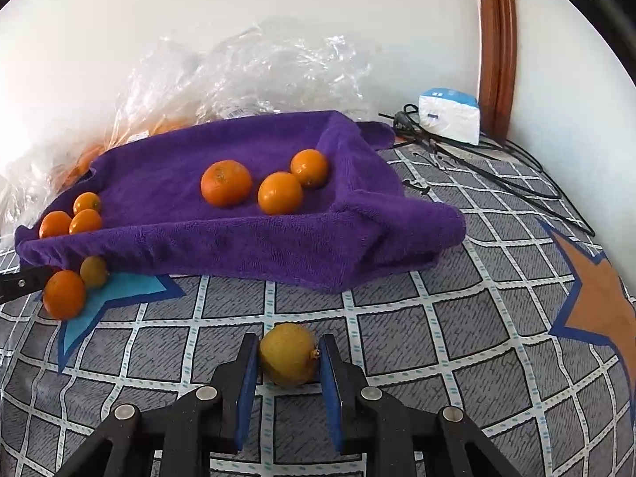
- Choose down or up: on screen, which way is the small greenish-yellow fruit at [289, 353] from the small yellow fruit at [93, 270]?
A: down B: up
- A
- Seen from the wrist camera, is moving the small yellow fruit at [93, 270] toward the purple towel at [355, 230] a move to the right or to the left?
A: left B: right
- B
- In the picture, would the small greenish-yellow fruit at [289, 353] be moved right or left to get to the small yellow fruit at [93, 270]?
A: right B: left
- B
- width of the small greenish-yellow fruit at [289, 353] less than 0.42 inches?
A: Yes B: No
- B
